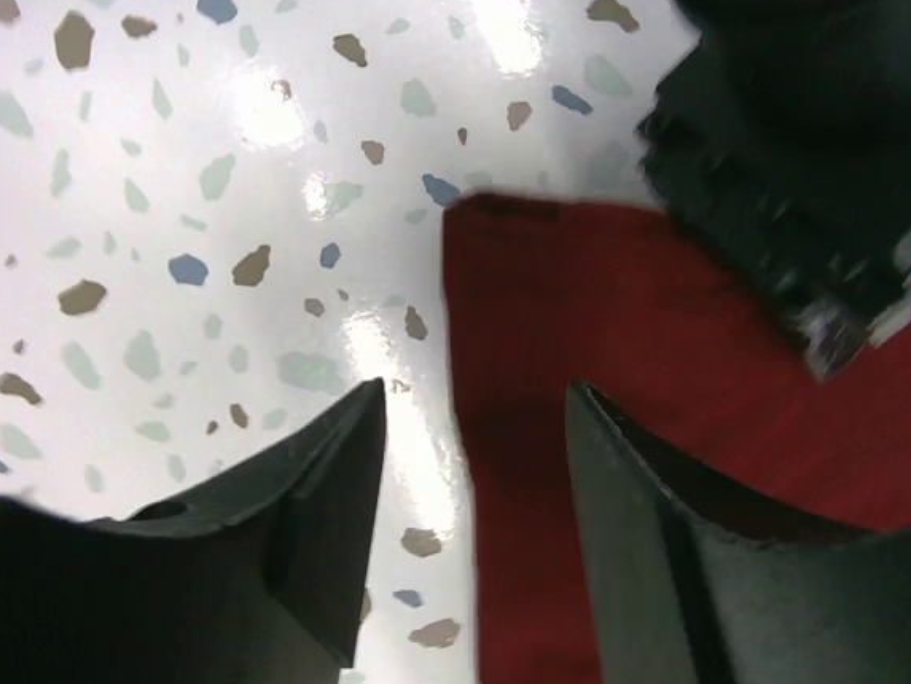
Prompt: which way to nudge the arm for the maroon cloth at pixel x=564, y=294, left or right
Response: right

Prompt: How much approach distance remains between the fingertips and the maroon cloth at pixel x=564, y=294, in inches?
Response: 3.0

